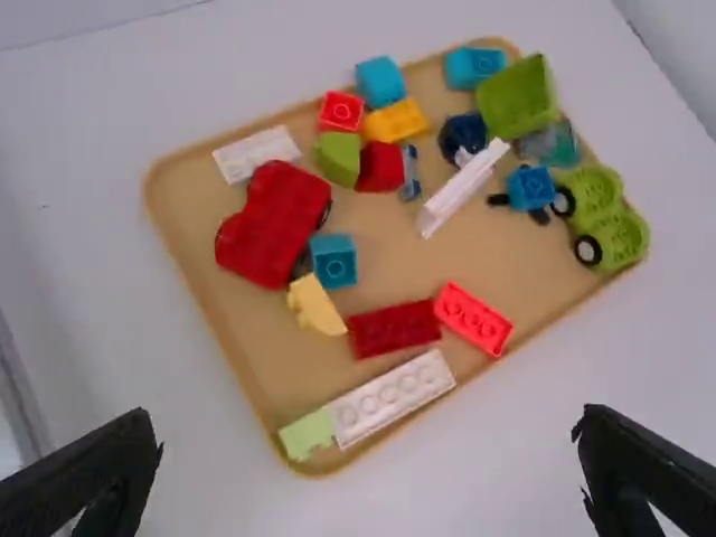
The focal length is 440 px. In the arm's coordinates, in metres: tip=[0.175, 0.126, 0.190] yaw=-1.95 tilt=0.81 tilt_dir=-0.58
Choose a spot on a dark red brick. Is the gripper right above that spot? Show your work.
Dark red brick: pixel (394, 329)
Spot straight below the gripper: (306, 425)
Offset right in the picture ~ 0.061 m
Offset up in the picture ~ 0.066 m
Picture right, in the arm's axes = (cos(yaw), sin(yaw)) = (cos(-1.95), sin(-1.95)) = (-0.370, -0.929)
Picture up, in the arm's axes = (-sin(yaw), cos(yaw)) = (0.929, -0.370)
Move = offset right * picture right + offset up * picture up = 0.061 * (-0.370, -0.929) + 0.066 * (0.929, -0.370) = (0.039, -0.081) m
Goal = tip + move = (0.175, 0.126) + (0.039, -0.081) = (0.214, 0.045) m
Distance to move = sqrt(0.039**2 + (-0.081)**2) = 0.090 m
Lined up (within 0.02 m)? 0.090 >= 0.02, so no
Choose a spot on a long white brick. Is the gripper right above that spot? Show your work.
Long white brick: pixel (392, 397)
Spot straight below the gripper: (306, 425)
Offset right in the picture ~ 0.062 m
Offset up in the picture ~ 0.019 m
Picture right, in the arm's axes = (cos(yaw), sin(yaw)) = (cos(-1.95), sin(-1.95)) = (-0.370, -0.929)
Picture up, in the arm's axes = (-sin(yaw), cos(yaw)) = (0.929, -0.370)
Move = offset right * picture right + offset up * picture up = 0.062 * (-0.370, -0.929) + 0.019 * (0.929, -0.370) = (-0.005, -0.065) m
Goal = tip + move = (0.175, 0.126) + (-0.005, -0.065) = (0.170, 0.061) m
Distance to move = sqrt((-0.005)**2 + (-0.065)**2) = 0.065 m
Lined up (within 0.02 m)? 0.065 >= 0.02, so no
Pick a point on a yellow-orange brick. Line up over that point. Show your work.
Yellow-orange brick: pixel (395, 121)
Spot straight below the gripper: (306, 425)
Offset right in the picture ~ 0.065 m
Offset up in the picture ~ 0.245 m
Picture right, in the arm's axes = (cos(yaw), sin(yaw)) = (cos(-1.95), sin(-1.95)) = (-0.370, -0.929)
Picture up, in the arm's axes = (-sin(yaw), cos(yaw)) = (0.929, -0.370)
Move = offset right * picture right + offset up * picture up = 0.065 * (-0.370, -0.929) + 0.245 * (0.929, -0.370) = (0.204, -0.151) m
Goal = tip + move = (0.175, 0.126) + (0.204, -0.151) = (0.379, -0.025) m
Distance to move = sqrt(0.204**2 + (-0.151)**2) = 0.254 m
Lined up to begin with (within 0.02 m)? 0.254 >= 0.02, so no
